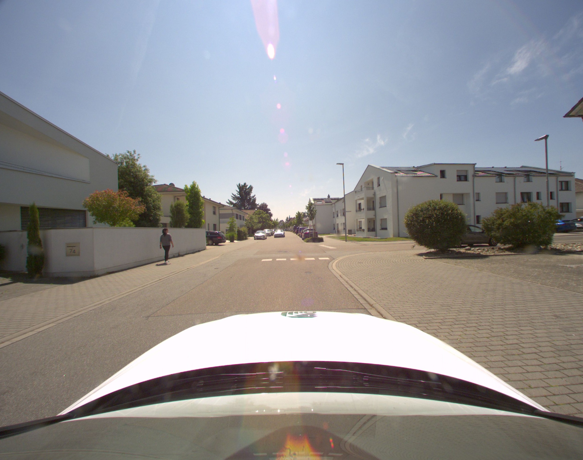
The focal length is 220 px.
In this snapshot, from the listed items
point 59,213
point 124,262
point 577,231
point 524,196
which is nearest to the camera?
point 124,262

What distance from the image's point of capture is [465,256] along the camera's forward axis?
930 cm

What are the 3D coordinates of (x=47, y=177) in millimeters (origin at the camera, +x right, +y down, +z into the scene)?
(-11565, -2360, 10164)

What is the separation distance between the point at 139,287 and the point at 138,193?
12679mm

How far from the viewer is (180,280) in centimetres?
704

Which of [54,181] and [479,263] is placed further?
[54,181]

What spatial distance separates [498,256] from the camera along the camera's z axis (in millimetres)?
8988

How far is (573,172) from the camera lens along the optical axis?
1148 inches

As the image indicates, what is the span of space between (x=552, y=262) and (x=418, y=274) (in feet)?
16.7

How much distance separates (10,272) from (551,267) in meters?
19.1

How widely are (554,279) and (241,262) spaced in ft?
33.5

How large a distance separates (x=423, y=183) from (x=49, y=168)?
31.8 m

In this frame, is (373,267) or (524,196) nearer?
(373,267)

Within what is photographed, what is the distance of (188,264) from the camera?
417 inches

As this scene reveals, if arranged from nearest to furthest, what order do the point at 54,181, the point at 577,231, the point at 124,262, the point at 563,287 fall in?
the point at 563,287 < the point at 124,262 < the point at 54,181 < the point at 577,231

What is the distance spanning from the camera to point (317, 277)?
6.80m

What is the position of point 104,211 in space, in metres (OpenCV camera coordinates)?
(-9.05, -0.83, 10.35)

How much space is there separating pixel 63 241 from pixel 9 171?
4366mm

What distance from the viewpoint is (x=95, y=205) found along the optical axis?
10.2m

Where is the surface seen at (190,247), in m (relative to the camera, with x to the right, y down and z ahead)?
(-7.45, 1.34, 15.48)

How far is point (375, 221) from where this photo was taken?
1186 inches

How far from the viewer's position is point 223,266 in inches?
368

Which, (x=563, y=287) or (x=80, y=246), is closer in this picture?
(x=563, y=287)
